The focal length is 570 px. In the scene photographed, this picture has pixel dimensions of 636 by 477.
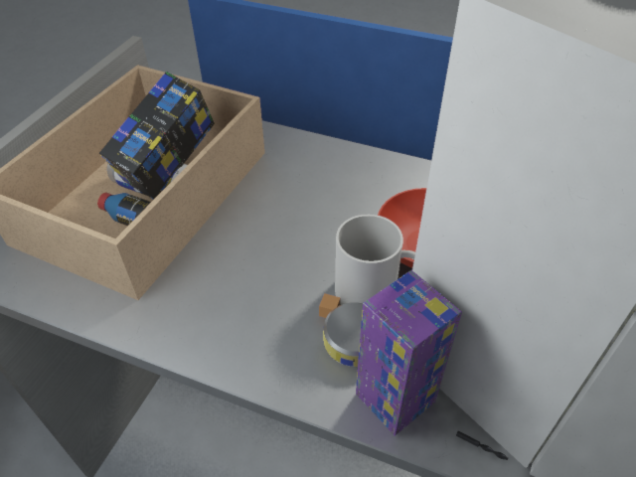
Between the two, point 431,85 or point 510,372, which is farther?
point 431,85

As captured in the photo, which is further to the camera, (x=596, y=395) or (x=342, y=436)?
(x=342, y=436)

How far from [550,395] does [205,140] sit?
76.9cm

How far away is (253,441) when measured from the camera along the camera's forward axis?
4.786ft

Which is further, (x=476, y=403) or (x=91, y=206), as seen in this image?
(x=91, y=206)

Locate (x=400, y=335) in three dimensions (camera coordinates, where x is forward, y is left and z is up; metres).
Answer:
(0.554, -0.081, -0.095)

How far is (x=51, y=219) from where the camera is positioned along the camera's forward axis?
77.5 cm

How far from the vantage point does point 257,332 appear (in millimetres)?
789

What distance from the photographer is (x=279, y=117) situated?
4.588 ft

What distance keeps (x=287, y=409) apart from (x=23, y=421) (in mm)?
1119

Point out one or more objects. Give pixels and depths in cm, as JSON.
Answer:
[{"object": "block", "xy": [328, 304], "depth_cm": 79.1}, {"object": "box", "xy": [159, 135], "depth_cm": 83.1}, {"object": "mug", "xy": [368, 246], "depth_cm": 82.8}]

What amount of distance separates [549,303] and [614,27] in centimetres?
23.2

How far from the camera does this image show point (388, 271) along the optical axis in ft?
2.449

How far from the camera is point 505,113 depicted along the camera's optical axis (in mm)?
436

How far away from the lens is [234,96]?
3.243 ft

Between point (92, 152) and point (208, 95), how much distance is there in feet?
0.747

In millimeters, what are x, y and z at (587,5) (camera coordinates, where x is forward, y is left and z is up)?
(396, -189, 163)

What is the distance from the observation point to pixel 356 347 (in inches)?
28.74
